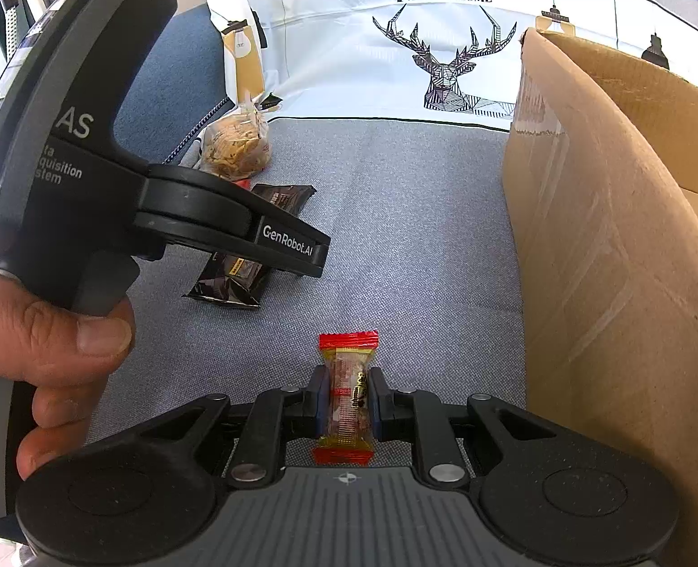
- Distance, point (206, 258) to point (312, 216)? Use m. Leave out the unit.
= 0.083
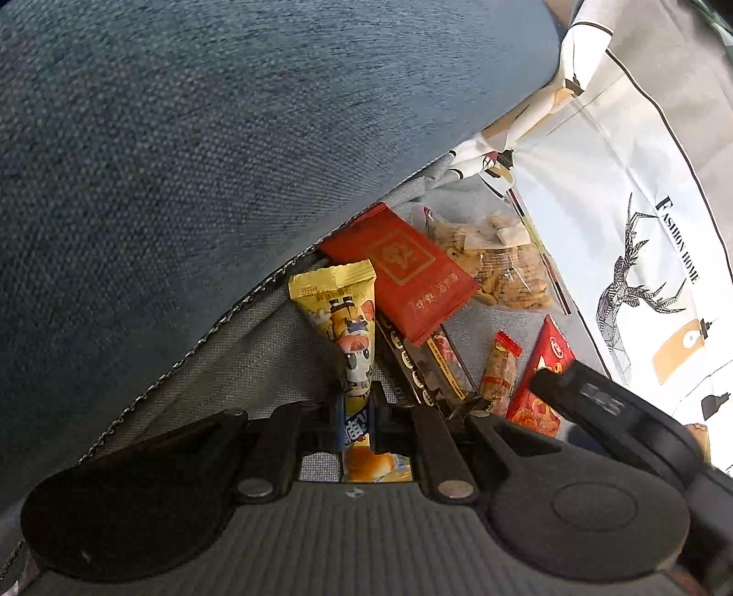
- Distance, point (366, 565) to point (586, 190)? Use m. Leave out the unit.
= 0.430
